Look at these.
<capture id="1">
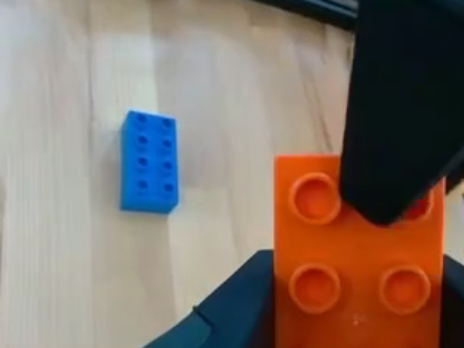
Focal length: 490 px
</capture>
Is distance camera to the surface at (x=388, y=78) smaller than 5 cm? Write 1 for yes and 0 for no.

0

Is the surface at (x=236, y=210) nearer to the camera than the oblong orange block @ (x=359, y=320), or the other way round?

the oblong orange block @ (x=359, y=320)

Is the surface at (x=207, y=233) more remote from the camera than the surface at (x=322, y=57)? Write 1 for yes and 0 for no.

0

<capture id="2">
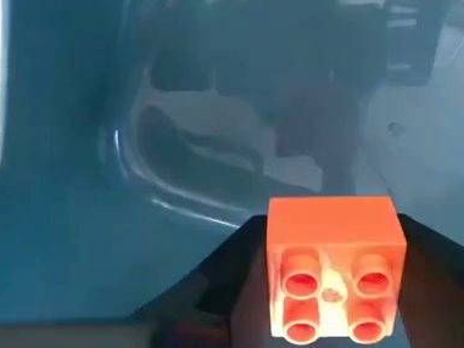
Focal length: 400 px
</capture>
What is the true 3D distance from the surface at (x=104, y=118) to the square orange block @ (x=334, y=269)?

roughly 9.1 cm

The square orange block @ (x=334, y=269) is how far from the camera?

roughly 8.8 cm

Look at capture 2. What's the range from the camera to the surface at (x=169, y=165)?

roughly 15.1 cm

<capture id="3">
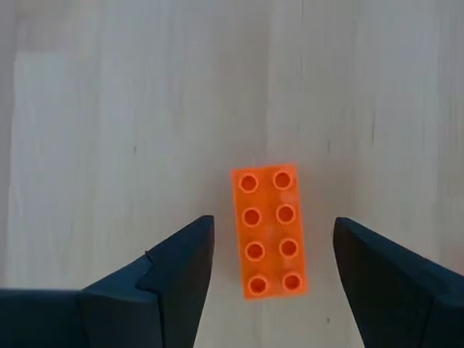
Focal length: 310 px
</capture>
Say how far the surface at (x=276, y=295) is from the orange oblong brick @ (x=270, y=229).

roughly 3.1 cm

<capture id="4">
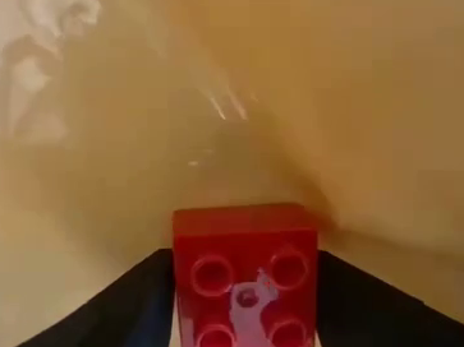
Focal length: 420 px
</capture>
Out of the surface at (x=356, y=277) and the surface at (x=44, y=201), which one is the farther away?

the surface at (x=44, y=201)

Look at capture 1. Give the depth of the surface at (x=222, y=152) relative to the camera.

roughly 38.3 cm

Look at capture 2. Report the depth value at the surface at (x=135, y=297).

roughly 12.5 cm

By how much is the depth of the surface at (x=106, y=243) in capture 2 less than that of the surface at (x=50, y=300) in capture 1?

15.1 cm

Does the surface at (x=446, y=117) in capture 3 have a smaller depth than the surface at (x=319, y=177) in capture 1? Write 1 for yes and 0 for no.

0

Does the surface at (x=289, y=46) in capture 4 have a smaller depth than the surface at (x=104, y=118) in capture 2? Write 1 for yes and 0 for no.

1

